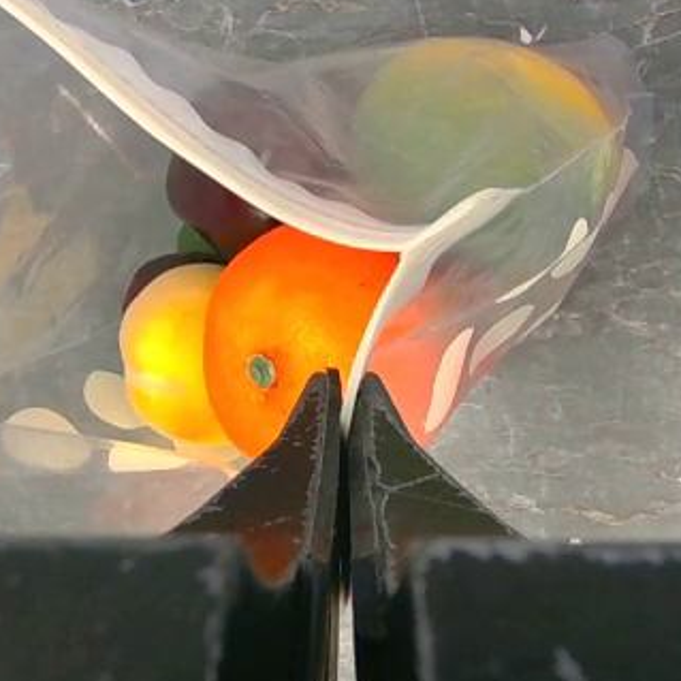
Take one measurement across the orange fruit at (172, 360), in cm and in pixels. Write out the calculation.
True size ≈ 5.2 cm
Opposite edges: (169, 271), (175, 439)
Apparent size = √((175 − 169)² + (439 − 271)²) = 168 px
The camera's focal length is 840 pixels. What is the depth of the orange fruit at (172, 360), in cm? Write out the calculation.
Depth = focal length × true size ÷ apparent size = 840 × 5.2 ÷ 168 = 26.0 cm
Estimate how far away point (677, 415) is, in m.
0.350
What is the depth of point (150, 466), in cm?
26.0
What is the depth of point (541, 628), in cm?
3.2
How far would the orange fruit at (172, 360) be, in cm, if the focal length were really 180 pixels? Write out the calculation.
Depth = focal length × true size ÷ apparent size = 180 × 5.2 ÷ 168 = 5.6 cm
